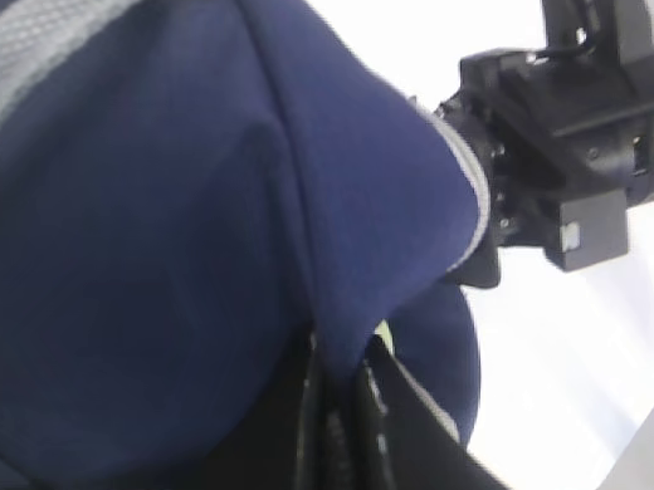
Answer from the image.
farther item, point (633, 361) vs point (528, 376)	Point (633, 361)
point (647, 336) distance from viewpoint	24.8 in
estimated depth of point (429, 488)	2.8 in
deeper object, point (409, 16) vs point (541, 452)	Point (409, 16)
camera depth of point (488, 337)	19.2 in
